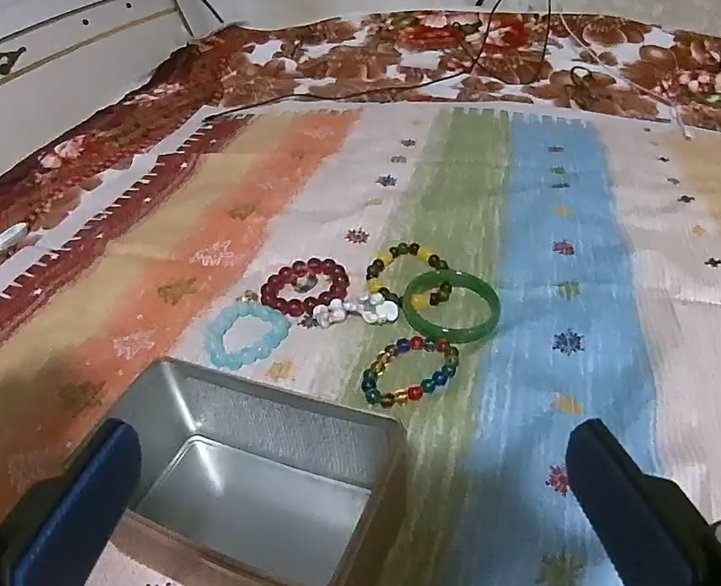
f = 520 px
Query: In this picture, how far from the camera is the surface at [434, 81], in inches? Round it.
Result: Depth: 32 in.
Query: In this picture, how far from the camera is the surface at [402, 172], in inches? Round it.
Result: That's 23 in.
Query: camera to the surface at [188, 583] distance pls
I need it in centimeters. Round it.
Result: About 22 cm.
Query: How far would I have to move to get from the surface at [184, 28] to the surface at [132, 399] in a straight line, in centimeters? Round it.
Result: My estimate is 125 cm.
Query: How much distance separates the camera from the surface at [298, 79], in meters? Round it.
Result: About 0.91 m from the camera.
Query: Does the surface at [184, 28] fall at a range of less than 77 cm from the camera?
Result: nope
